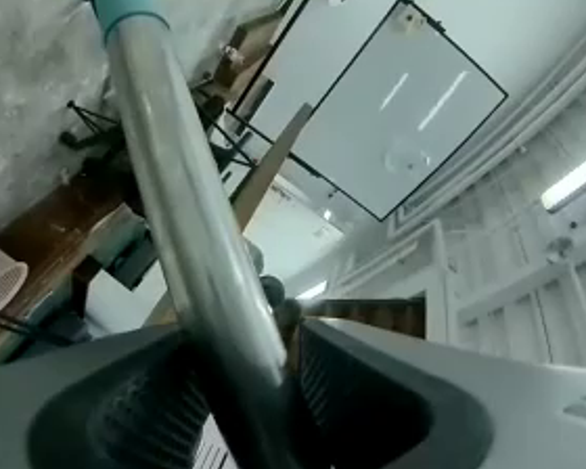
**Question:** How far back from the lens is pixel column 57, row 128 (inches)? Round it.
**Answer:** 37 in.

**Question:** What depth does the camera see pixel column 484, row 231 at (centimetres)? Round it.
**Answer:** 282 cm.

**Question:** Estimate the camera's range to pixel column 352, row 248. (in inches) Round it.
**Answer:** 179 in.

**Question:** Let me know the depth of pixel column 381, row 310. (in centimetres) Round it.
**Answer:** 309 cm.

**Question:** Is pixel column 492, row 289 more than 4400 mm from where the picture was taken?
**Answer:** No.

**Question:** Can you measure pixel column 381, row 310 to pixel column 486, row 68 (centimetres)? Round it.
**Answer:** 253 cm.

